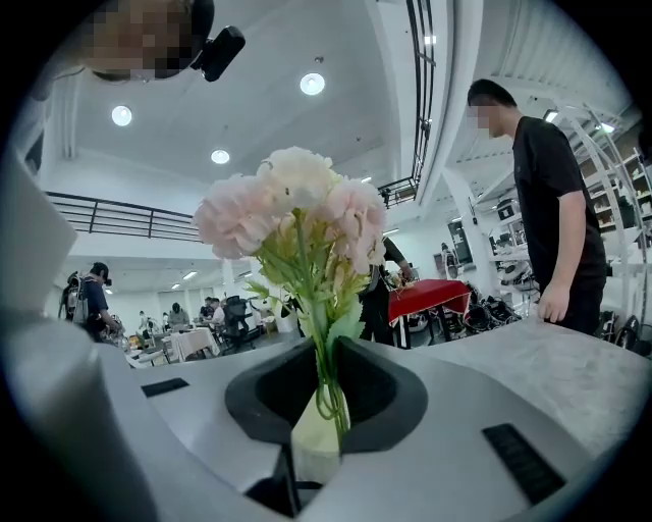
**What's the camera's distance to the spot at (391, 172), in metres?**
6.797 metres.

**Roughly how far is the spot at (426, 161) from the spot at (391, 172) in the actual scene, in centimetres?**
525.3 centimetres.

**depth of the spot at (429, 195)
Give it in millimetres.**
3143 millimetres.

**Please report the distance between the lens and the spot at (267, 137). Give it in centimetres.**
412.3 centimetres.

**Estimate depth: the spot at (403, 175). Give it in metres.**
5.954 metres.

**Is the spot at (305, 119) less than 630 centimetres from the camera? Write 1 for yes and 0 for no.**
1

